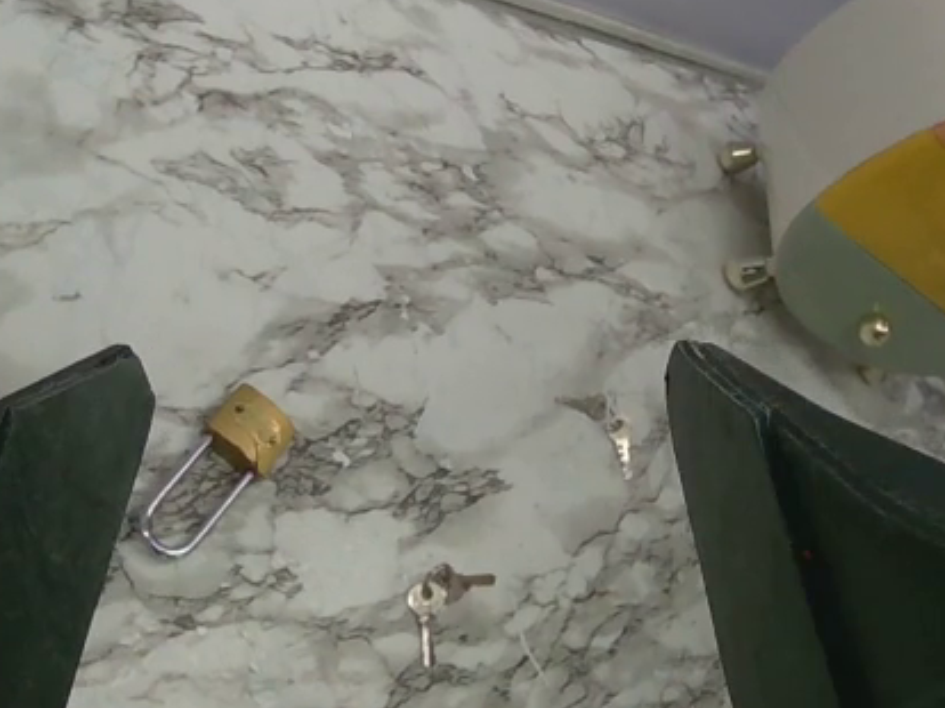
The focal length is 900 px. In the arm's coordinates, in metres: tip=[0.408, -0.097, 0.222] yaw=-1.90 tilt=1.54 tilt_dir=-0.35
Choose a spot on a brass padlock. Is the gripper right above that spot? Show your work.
Brass padlock: at (249, 432)
Where the gripper would land: (58, 638)
Offset right in the image ≈ 0.049 m
Offset up in the image ≈ 0.079 m
Image right, in the arm's axes = (cos(yaw), sin(yaw)) = (cos(-1.90), sin(-1.90)) = (-0.323, -0.946)
Image up, in the arm's axes = (-sin(yaw), cos(yaw)) = (0.946, -0.323)
Move = offset right · image right + offset up · image up = 0.049 · (-0.323, -0.946) + 0.079 · (0.946, -0.323) = (0.059, -0.072) m
Goal = tip + move = (0.408, -0.097) + (0.059, -0.072) = (0.467, -0.169) m
Distance to move = √(0.059² + (-0.072)²) = 0.093 m
Lined up (within 0.02 m)? 0.093 ≥ 0.02, so no
